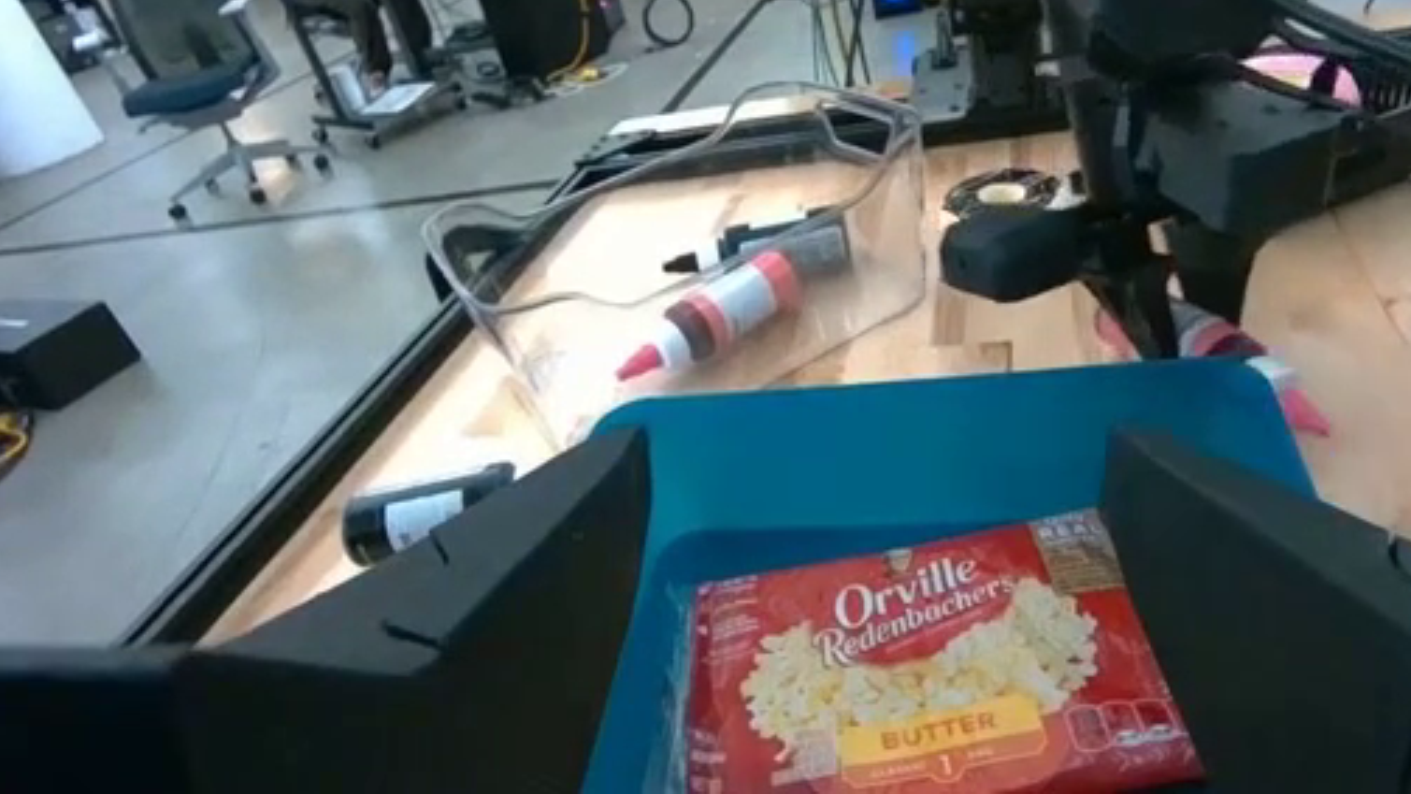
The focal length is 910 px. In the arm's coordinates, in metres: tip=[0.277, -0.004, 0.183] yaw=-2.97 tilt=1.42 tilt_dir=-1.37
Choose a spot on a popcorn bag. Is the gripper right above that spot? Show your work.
Popcorn bag: pixel (924, 669)
Spot straight below the gripper: below the picture
Error right in the picture ≈ -0.008 m
Error up in the picture ≈ 0.113 m
Picture right, in the arm's axes = (cos(yaw), sin(yaw)) = (cos(-2.97), sin(-2.97)) = (-0.985, -0.171)
Picture up, in the arm's axes = (-sin(yaw), cos(yaw)) = (0.171, -0.985)
Move = error right * picture right + error up * picture up = -0.008 * (-0.985, -0.171) + 0.113 * (0.171, -0.985) = (0.027, -0.110) m
New position = tip + move = (0.277, -0.004) + (0.027, -0.110) = (0.304, -0.114) m
Distance to move = sqrt(0.027^2 + (-0.110)^2) = 0.113 m
Lined up (within 0.02 m)? 0.113 >= 0.02, so no
